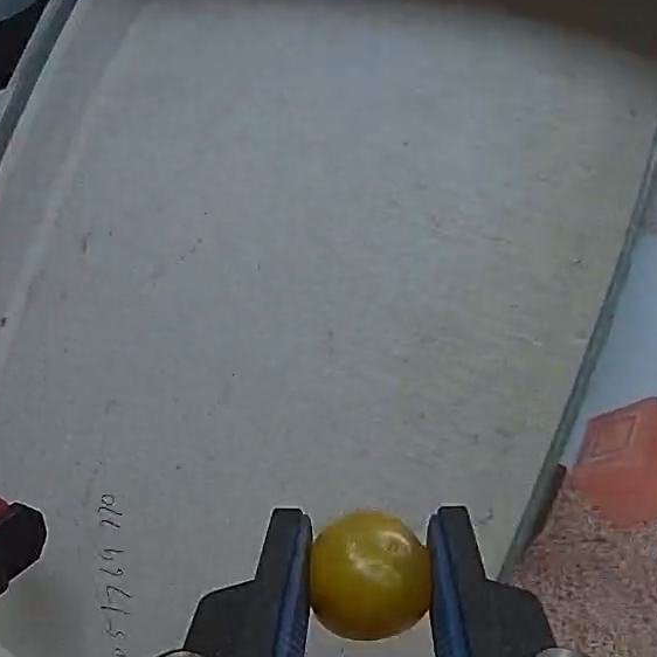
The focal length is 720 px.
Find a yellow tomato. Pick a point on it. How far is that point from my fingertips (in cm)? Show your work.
Where the fingertips would meet: pixel (370, 549), depth ≈ 12.9 cm
Yellow tomato: pixel (372, 574), depth ≈ 10.8 cm
Forward = object depth - fingertip depth = 10.8 - 12.9 = -2.1 cm
Right of the fingertips ≈ 0.0 cm
Down from the fingertips ≈ -0.2 cm
Total distance = √(forward² + right² + down²) = √((-2.1)² + 0.0² + (-0.2)²) = 2.1 cm
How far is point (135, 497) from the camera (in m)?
0.214
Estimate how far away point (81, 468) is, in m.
0.225
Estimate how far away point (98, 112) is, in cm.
25.0
